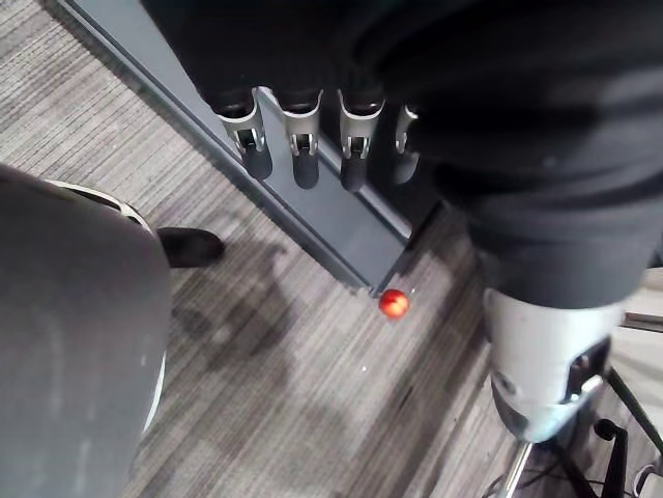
closer to viewer the spot at pixel (254, 422) vs the spot at pixel (251, 185)	spot at pixel (251, 185)
the spot at pixel (288, 188) z distance from camera (inches)	18.5
depth order the spot at pixel (237, 38) vs the spot at pixel (609, 37) - farther	spot at pixel (237, 38)
which nearer the spot at pixel (312, 222) vs the spot at pixel (327, 24)	spot at pixel (327, 24)
Euclidean distance the spot at pixel (312, 222) to the spot at pixel (254, 422) (inches)	15.2
3D dist the spot at pixel (327, 24) to the spot at pixel (609, 37) (inches)	1.8
